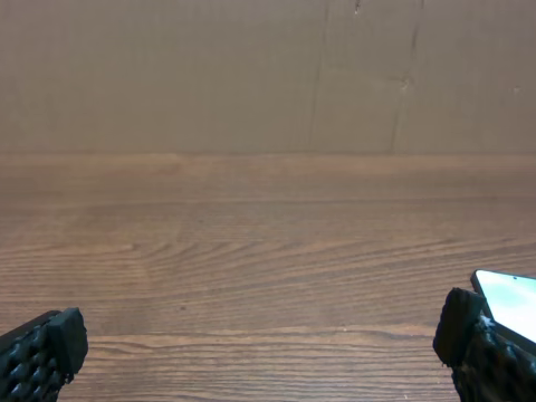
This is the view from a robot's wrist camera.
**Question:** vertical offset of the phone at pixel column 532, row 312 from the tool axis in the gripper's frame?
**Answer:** Down by 15.4 cm

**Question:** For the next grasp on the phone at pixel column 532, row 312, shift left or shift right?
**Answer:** Right

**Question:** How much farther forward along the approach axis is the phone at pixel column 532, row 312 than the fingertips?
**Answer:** 17.1 cm

